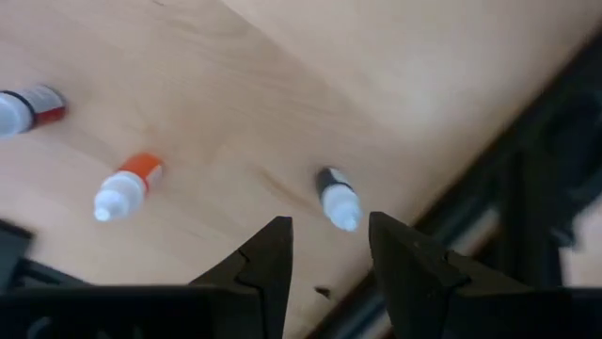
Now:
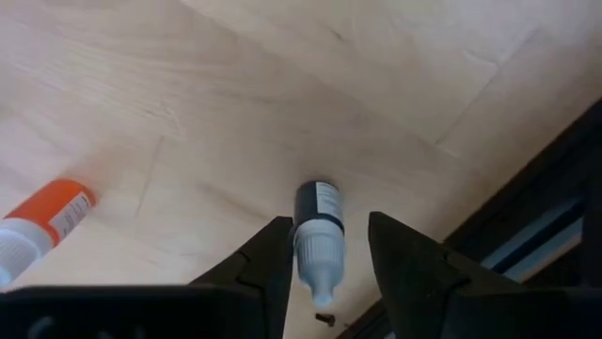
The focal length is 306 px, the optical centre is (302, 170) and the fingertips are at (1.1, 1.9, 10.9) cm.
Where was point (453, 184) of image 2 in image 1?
[419, 175]
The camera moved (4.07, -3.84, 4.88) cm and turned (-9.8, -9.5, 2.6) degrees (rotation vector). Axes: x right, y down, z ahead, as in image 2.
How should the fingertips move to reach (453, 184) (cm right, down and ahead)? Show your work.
Same point in image 1: (419, 175)
Lens distortion: small
Corrected for the turn = (419, 175) rotated by (9.8, 9.5, -2.6) degrees = (483, 113)
Shift in y = 113 - 184 = -71 px
Pixels from centre = 113 - 170 = -57 px
Depth = (focal length * move down - pixels from centre * move ahead) / shift = (306 * (-3.84) - (-57) * 4.88) / (-71) = (-1175.04 - (-278.16)) / (-71) = -896.88 / (-71) = 12.6 cm
Right of the camera = (x - centre x) * depth / focal length = (453 - 302) * 12.6 / 306 = 6.2 cm
Down from the camera = (y - centre y) * depth / focal length = (184 - 170) * 12.6 / 306 = 0.6 cm
Offset = (right, down, depth) - fingertips = (6.2, 0.6, 12.6) - (1.1, 1.9, 10.9) = (5.1, -1.3, 1.7) cm
Would closing now pinch that exact spot? no
